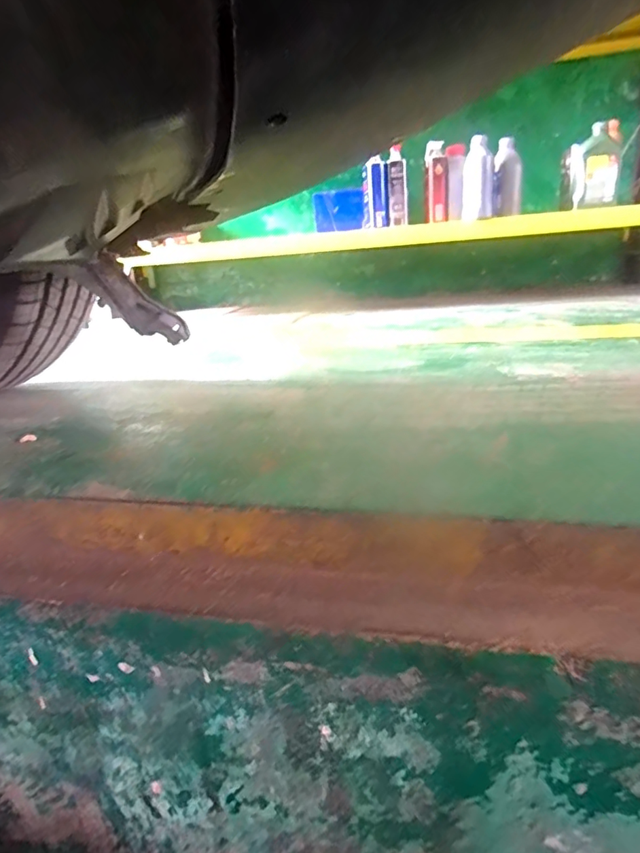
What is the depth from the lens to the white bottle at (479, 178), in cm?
138.8
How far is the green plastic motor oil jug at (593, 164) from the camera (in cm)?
136.0
